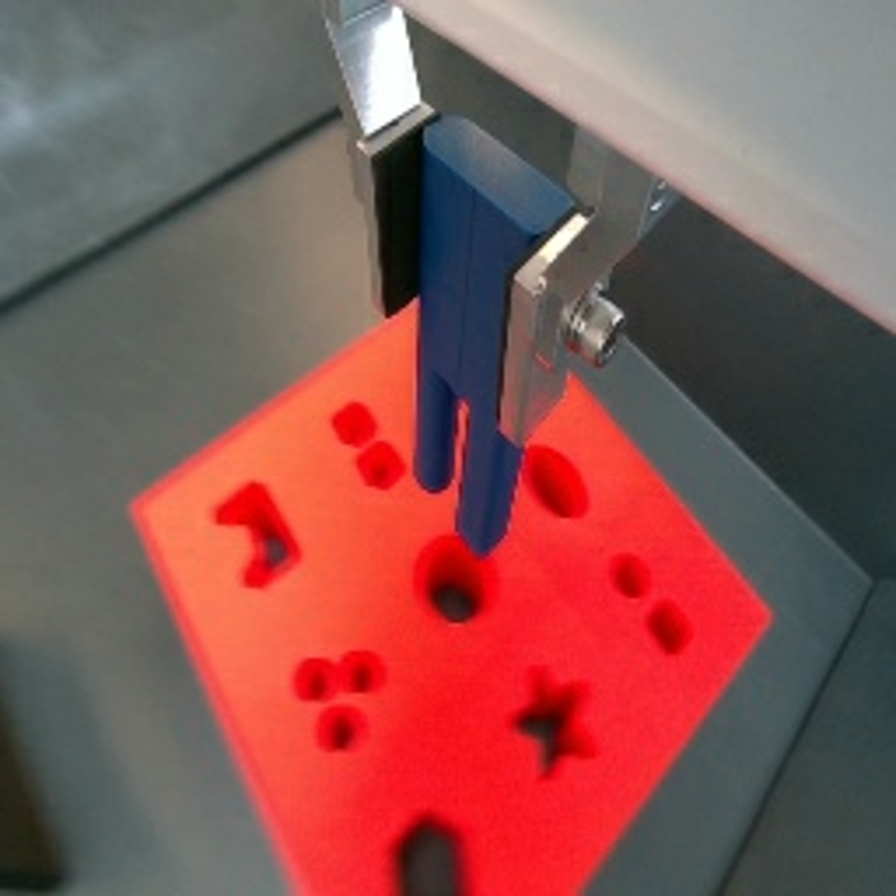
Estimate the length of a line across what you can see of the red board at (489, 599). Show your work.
Real span ≈ 23.2 cm
Edge pixels: (245, 773), (659, 480)
Span in the image = √((659 - 245)² + (773 - 480)²) = 507 px
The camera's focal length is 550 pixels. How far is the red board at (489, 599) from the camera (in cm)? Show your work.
Depth = focal length × real span / span in the image = 550 × 23.2 / 507 = 25.2 cm
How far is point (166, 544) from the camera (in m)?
0.267
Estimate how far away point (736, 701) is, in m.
0.302
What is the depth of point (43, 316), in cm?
38.4
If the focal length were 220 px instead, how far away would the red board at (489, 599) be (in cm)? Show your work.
Depth = focal length × real span / span in the image = 220 × 23.2 / 507 = 10.1 cm
